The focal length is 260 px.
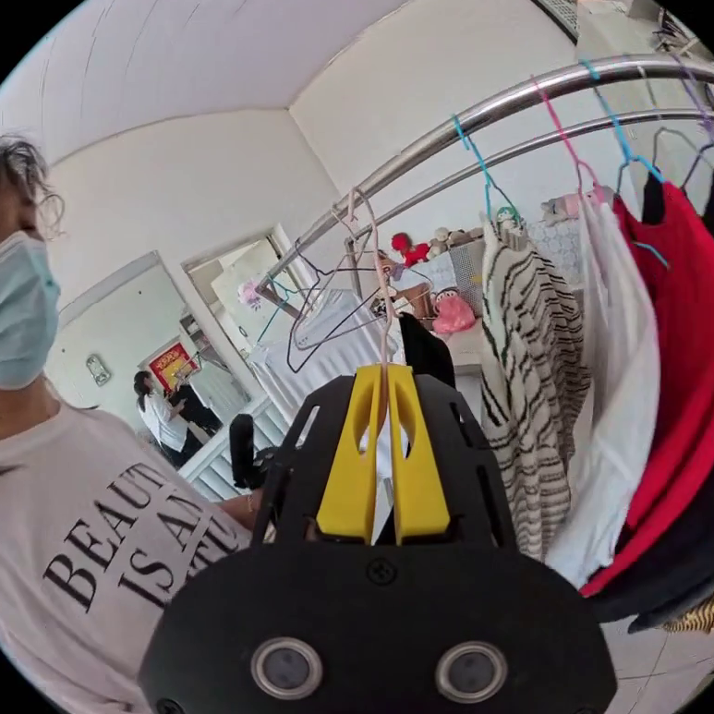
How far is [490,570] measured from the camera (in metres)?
0.04

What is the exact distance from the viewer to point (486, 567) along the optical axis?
0.129 feet

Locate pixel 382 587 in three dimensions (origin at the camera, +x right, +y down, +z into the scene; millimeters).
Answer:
(4, 46, 39)

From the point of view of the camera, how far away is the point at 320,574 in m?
0.04

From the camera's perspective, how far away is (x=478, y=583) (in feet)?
0.12

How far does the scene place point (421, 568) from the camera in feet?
0.14

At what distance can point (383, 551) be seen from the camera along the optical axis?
46 millimetres

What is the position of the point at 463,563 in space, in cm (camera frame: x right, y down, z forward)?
(2.2, 4.4, 4.1)

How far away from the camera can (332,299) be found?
648 mm

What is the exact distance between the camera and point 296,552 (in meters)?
0.05

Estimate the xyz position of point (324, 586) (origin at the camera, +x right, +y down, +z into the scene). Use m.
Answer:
(-0.007, 0.046, 0.040)

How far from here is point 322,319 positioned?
0.64 m
